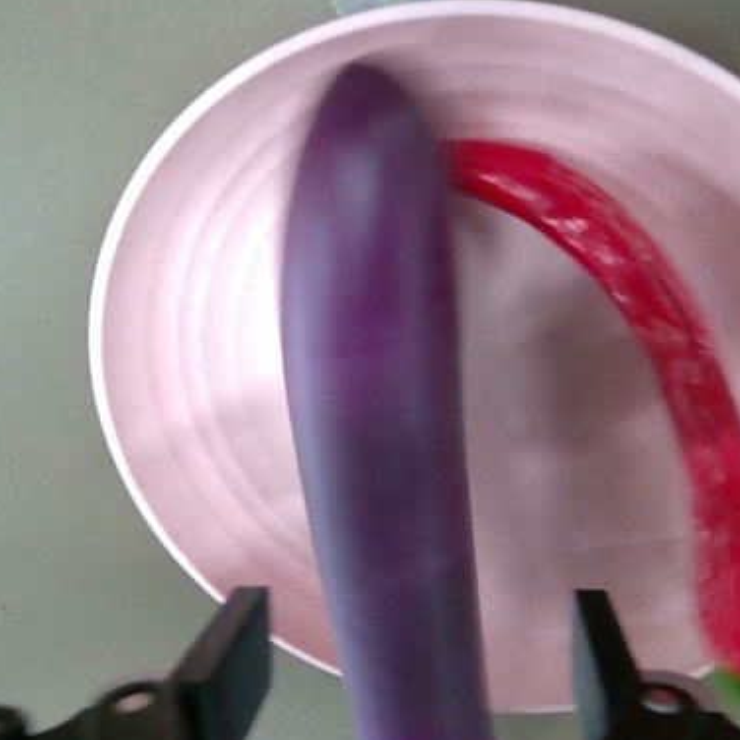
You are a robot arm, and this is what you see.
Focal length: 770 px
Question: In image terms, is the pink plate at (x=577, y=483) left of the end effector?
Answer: No.

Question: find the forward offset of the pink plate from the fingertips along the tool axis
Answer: Approx. 5.3 centimeters.

